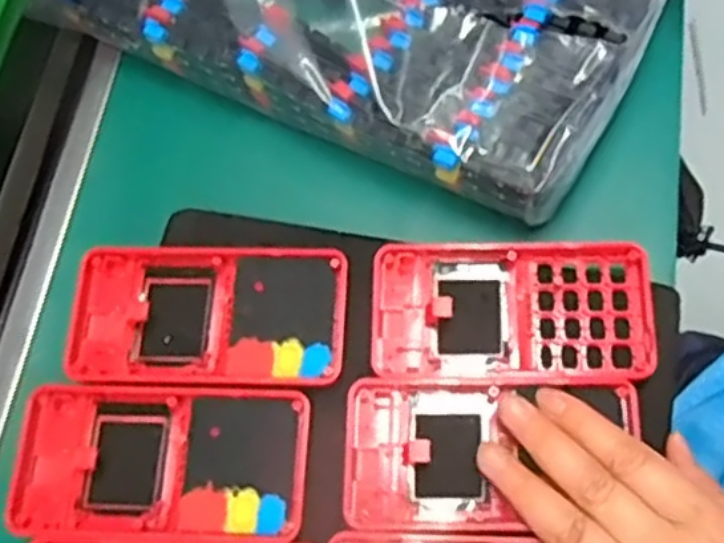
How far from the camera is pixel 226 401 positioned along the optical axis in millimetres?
368

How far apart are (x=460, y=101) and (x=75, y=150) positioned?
21.7cm

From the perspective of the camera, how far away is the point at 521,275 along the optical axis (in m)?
0.38

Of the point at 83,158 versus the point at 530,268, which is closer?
the point at 530,268

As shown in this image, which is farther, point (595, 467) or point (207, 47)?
point (207, 47)

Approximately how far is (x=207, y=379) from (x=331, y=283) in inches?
2.70

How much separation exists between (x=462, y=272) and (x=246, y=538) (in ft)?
0.48

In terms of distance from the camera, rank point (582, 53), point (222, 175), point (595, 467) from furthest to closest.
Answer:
point (222, 175), point (582, 53), point (595, 467)

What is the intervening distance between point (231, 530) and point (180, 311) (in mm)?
104

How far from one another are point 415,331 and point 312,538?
0.10m

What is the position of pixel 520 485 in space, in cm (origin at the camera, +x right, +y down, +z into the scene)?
(6.3, 8.5, 33.2)

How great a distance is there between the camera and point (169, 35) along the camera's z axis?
41.2cm

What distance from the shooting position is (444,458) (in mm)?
357

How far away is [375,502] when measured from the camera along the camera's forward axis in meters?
0.35

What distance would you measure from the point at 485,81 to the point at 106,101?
211 millimetres

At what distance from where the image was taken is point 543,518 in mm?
323

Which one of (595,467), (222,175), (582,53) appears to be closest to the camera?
(595,467)

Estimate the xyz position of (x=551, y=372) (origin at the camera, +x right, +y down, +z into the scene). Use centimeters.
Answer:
(8.2, 4.3, 35.4)

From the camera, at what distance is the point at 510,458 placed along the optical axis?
13.35 inches

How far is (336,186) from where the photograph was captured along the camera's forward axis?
426mm

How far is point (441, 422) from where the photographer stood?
364 mm

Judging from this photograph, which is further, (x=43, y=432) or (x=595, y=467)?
(x=43, y=432)

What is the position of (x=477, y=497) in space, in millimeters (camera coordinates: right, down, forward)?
(49, 94, 349)
